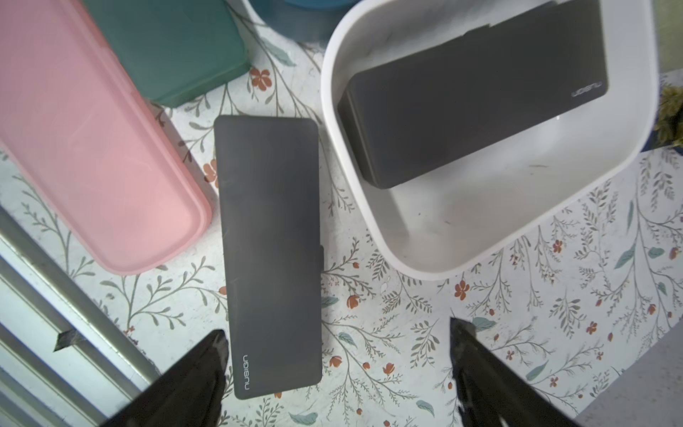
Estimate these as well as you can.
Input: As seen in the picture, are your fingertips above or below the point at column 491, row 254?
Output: In the picture, the fingertips are below the point at column 491, row 254.
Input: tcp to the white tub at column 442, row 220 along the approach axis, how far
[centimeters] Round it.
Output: Something like 13 cm.
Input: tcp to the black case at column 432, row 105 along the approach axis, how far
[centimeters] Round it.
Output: Something like 11 cm.
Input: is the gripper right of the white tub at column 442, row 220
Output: no
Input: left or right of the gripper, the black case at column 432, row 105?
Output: Right, as far as I can tell.
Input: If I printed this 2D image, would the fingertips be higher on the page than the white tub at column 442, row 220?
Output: No.
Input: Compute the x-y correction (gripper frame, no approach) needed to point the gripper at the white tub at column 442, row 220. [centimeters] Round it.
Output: To line the gripper up with the white tub at column 442, row 220 in its own frame, it should move 10 cm to the right and 2 cm down.
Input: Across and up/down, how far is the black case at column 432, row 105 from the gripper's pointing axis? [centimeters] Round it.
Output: Shift 6 cm to the right and 7 cm up.
